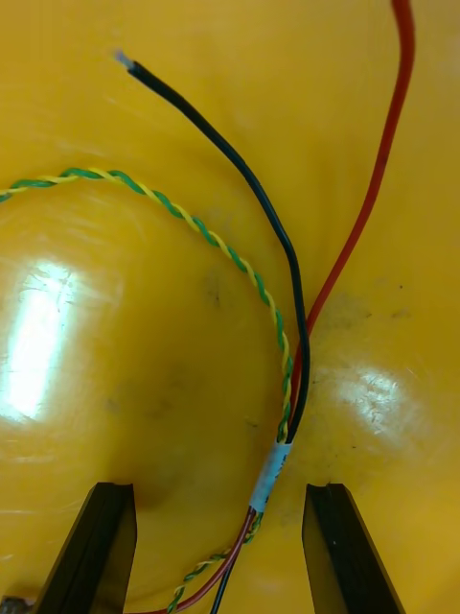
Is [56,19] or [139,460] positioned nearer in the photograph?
[56,19]

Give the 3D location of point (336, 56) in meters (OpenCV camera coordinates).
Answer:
(0.021, -0.045, 0.067)

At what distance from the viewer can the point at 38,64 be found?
66mm

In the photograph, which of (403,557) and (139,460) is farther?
(403,557)

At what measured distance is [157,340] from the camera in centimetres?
8.7

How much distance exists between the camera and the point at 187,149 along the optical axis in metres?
0.072

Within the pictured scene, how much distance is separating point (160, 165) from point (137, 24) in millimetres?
23

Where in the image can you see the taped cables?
(271, 470)

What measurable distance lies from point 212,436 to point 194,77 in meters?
0.082

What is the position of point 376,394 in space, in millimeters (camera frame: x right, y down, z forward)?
(39, 22, 96)

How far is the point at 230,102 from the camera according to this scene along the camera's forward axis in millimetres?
69

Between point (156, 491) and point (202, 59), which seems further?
point (156, 491)

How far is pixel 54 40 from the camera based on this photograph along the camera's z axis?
65 mm

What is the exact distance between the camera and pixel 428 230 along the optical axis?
0.080 metres

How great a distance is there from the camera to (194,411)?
0.095 meters

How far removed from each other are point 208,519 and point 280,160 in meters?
0.099

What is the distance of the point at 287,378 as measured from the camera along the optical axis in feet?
0.299
